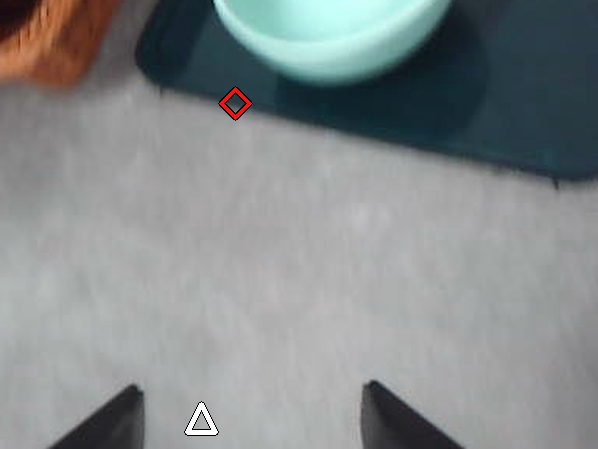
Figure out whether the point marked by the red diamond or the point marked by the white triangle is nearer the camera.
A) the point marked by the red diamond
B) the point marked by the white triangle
B
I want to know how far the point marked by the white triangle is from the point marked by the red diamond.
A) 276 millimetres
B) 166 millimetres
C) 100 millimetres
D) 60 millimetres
B
